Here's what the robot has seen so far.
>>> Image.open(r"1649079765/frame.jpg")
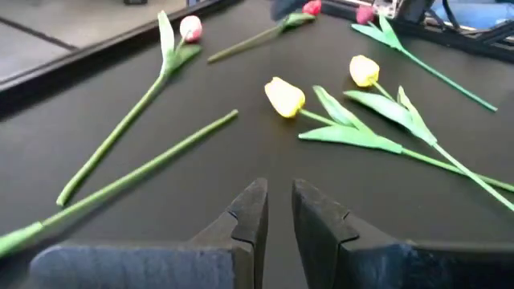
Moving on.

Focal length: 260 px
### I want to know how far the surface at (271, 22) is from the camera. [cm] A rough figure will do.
About 50 cm

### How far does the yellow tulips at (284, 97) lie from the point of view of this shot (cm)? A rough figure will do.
About 27 cm

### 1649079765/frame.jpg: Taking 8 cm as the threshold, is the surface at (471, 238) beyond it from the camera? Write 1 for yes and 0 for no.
1

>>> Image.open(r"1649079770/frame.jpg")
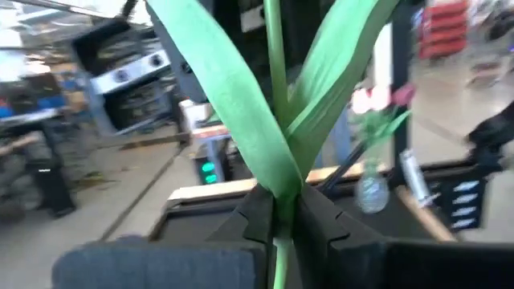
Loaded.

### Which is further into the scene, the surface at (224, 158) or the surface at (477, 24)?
The surface at (477, 24)

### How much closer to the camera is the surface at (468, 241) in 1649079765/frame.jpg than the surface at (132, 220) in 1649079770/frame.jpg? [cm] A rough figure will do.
237 cm

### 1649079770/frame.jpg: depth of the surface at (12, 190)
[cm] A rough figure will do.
About 322 cm

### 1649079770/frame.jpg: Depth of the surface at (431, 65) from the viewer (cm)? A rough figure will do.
About 539 cm

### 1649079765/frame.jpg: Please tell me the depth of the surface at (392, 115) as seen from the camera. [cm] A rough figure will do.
About 30 cm

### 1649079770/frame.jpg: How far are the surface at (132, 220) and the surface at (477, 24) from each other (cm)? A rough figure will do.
About 641 cm

